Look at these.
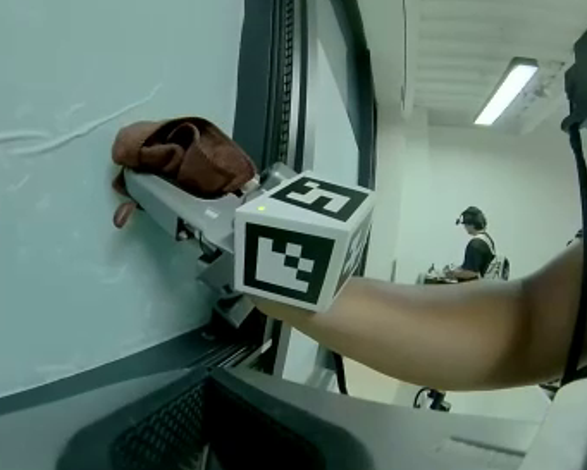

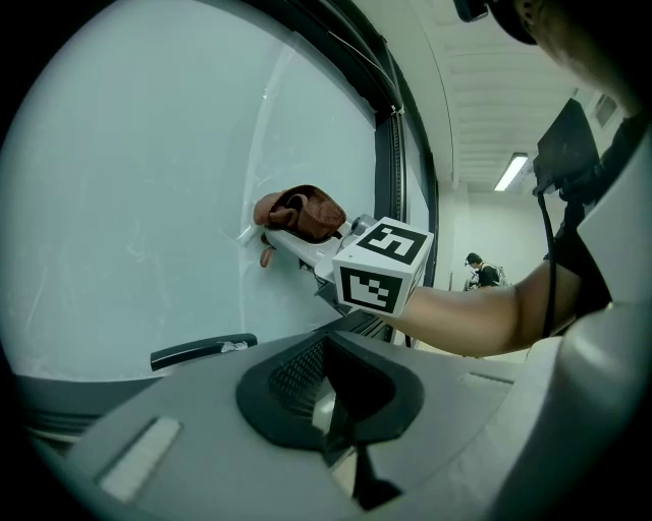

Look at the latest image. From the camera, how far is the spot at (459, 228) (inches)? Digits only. 89.5
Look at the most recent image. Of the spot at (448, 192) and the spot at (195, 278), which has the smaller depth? spot at (195, 278)
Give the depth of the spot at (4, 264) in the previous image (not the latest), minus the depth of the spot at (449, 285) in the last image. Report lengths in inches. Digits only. -85.2
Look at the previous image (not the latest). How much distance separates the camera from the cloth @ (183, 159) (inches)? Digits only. 7.1
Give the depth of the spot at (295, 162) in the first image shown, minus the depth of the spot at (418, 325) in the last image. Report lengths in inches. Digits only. 8.1
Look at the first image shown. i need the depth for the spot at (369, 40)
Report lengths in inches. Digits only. 73.0
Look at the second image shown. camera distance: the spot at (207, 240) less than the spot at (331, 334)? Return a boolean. false
